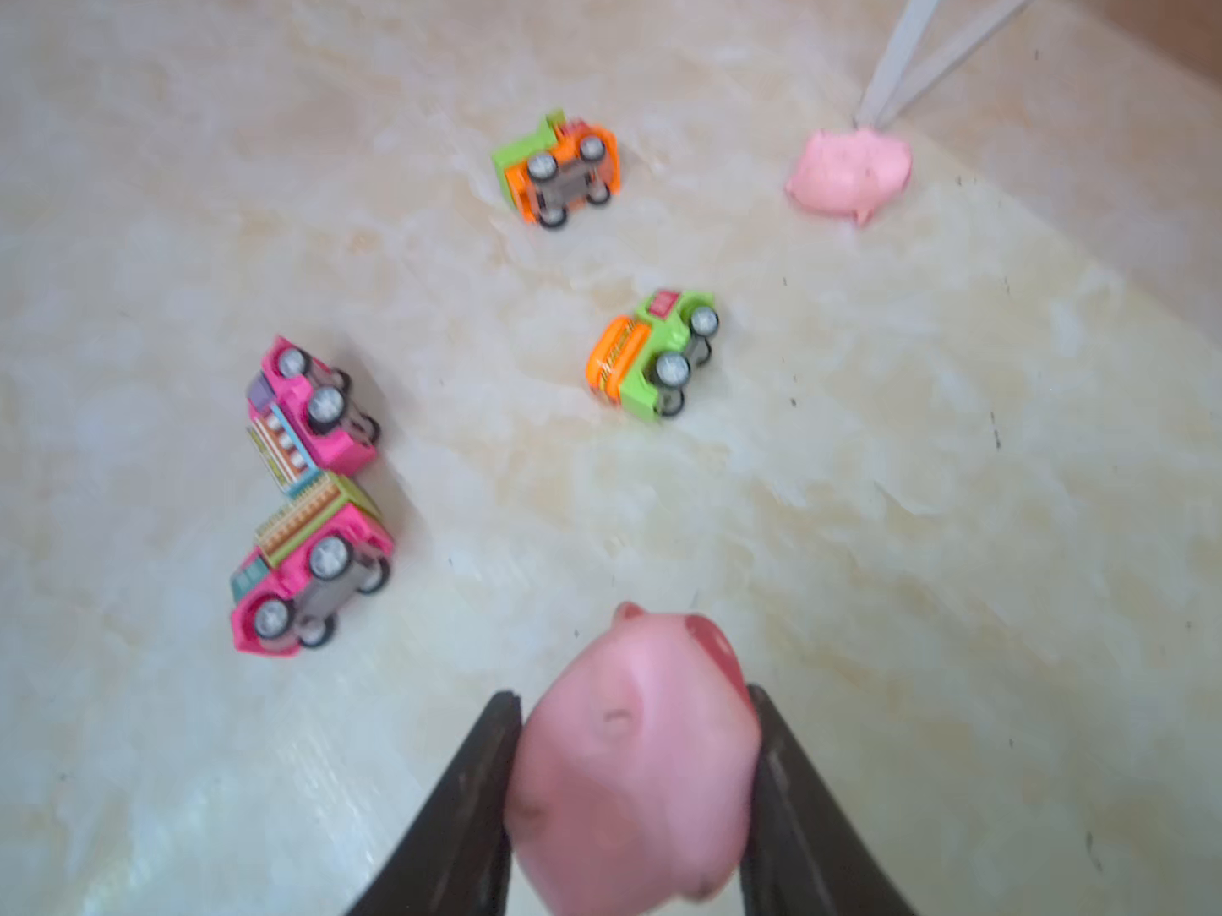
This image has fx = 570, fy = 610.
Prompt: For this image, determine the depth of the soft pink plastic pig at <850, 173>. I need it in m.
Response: 0.234 metres

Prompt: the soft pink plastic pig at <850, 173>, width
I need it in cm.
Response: 4.2 centimetres

